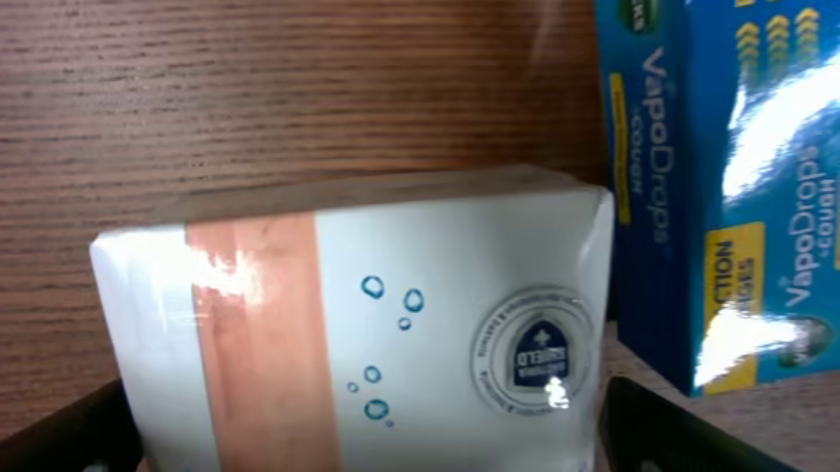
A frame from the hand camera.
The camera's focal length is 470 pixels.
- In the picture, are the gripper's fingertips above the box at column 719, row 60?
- No.
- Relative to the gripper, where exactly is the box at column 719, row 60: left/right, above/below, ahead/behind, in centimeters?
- 5.6 centimetres to the right, then 6.4 centimetres up, then 0.9 centimetres forward.
